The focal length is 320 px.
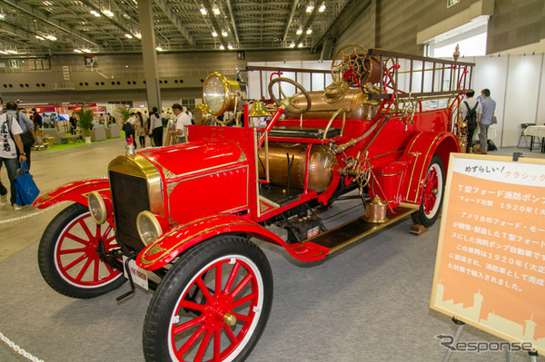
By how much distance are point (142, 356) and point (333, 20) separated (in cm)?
1947

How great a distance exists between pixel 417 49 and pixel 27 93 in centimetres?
3017

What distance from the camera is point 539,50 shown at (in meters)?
8.66

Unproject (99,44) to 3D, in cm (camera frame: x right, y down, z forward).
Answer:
(-1371, -1087, 2561)

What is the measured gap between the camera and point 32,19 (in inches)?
723

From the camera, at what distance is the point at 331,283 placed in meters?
2.83

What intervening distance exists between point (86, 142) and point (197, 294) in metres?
17.3

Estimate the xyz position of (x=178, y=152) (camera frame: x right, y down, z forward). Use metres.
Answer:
(-0.63, -0.19, 2.17)

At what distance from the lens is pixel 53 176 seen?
310 inches

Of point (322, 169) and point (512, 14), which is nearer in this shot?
point (322, 169)

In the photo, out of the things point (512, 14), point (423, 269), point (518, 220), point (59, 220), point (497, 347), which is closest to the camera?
point (518, 220)

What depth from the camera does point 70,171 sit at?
834 centimetres

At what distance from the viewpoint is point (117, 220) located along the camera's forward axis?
2279 millimetres

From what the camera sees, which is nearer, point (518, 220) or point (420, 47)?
point (518, 220)

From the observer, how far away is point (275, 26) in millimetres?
21172

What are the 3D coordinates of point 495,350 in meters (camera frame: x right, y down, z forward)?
(1.39, 1.06, 2.01)

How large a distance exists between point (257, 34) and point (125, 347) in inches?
949

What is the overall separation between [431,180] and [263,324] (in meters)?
2.84

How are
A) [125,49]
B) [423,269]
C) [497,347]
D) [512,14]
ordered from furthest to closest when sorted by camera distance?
[125,49]
[512,14]
[423,269]
[497,347]

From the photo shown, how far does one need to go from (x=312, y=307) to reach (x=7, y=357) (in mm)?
2069

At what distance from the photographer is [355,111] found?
3271 mm

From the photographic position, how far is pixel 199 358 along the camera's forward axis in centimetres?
177
